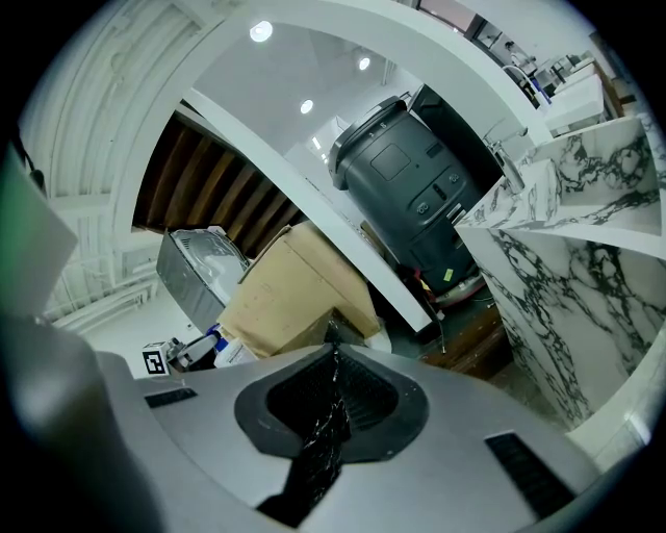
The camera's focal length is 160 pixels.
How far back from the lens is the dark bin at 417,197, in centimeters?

62.3 centimetres

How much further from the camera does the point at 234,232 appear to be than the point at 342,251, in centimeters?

129.0 centimetres

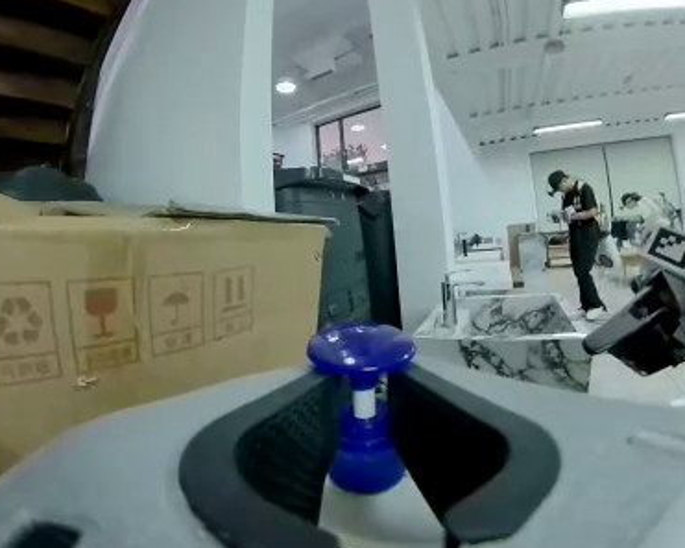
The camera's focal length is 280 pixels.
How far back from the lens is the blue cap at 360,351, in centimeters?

10.3 centimetres

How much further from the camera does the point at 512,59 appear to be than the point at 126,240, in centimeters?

190.4 centimetres

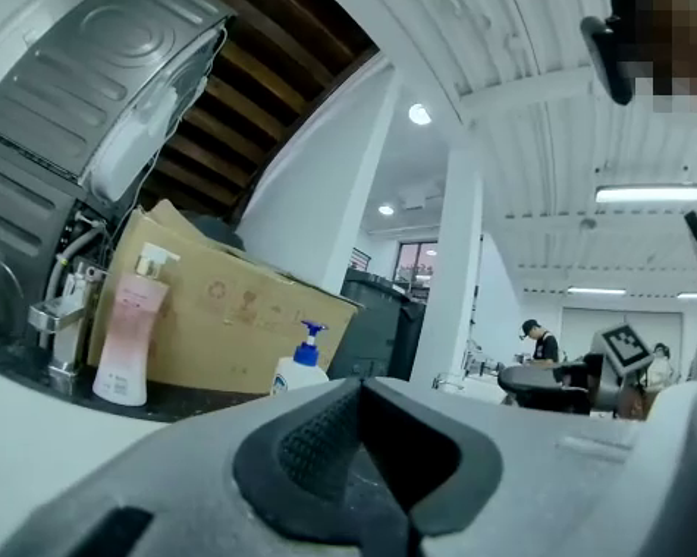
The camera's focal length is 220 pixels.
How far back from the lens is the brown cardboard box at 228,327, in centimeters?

39.3 centimetres

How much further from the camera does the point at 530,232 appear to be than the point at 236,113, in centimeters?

119.0 centimetres

